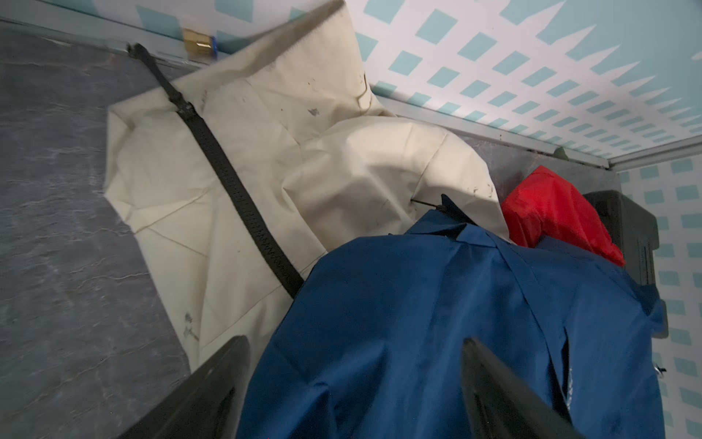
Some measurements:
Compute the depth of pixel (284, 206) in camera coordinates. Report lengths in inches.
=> 7.0 inches
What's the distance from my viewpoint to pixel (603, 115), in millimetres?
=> 429 millimetres
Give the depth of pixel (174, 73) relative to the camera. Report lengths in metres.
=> 0.217 metres
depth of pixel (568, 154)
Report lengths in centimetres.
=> 55.9 centimetres
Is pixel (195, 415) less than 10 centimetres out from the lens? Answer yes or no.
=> yes
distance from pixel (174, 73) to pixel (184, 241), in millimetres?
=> 144 millimetres
